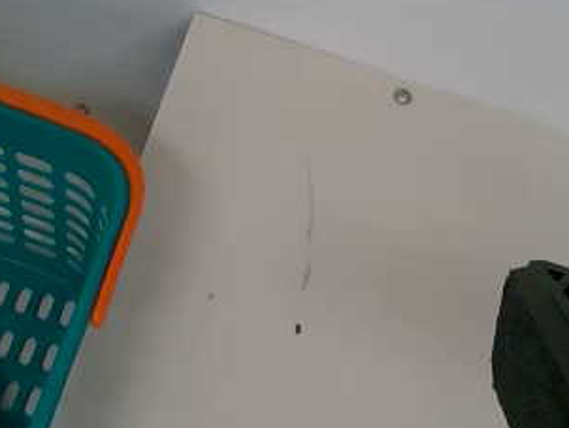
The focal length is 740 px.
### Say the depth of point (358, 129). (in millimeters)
545 millimeters

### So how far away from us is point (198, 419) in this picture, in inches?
16.7 inches

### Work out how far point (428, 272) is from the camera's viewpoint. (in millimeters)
502 millimeters

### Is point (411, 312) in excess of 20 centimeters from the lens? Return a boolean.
true

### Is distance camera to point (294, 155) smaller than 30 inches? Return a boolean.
true

